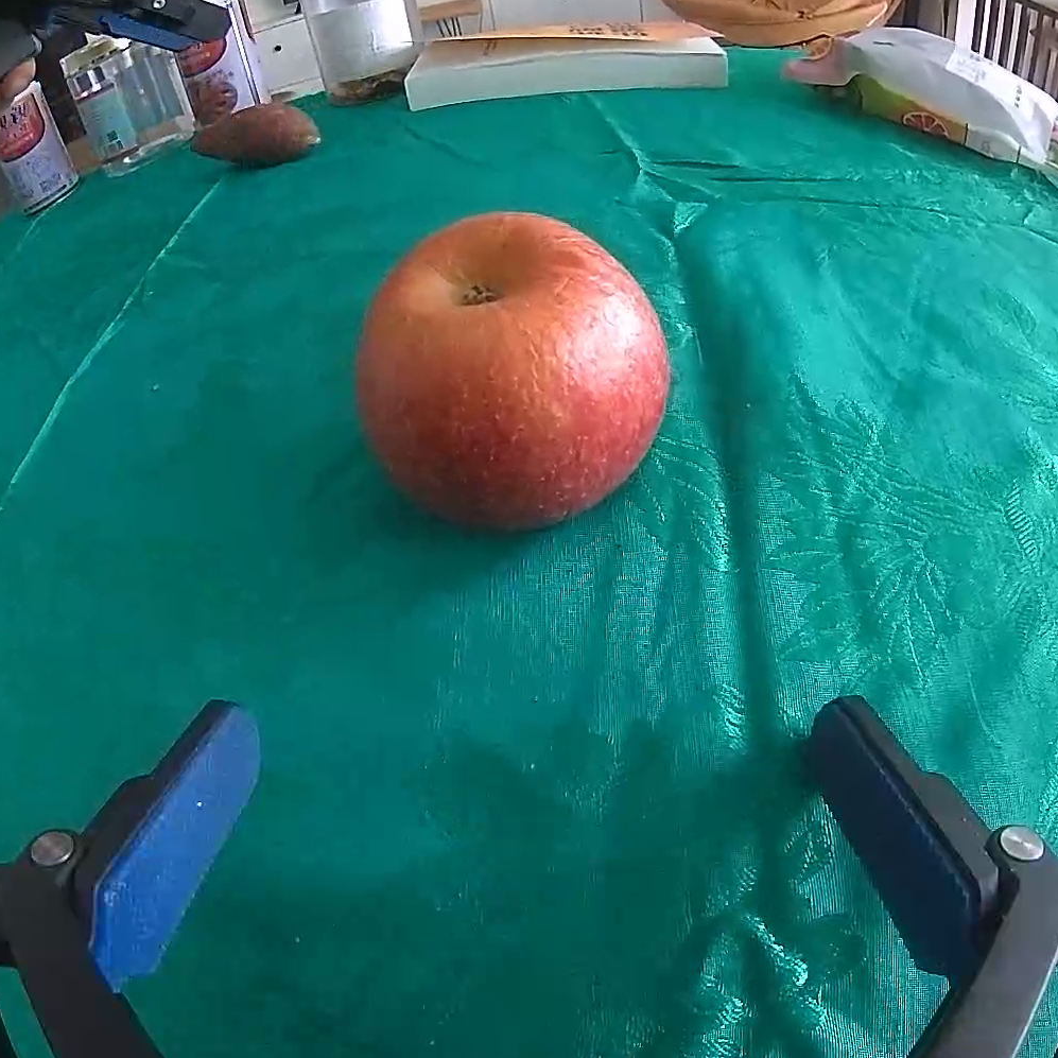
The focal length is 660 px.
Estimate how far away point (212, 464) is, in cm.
17.5
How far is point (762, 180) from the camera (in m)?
0.25
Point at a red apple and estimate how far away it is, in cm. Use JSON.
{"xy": [510, 366], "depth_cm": 10.9}
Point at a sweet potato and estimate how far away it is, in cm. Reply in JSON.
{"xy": [256, 133], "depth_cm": 31.3}
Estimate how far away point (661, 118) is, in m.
0.30
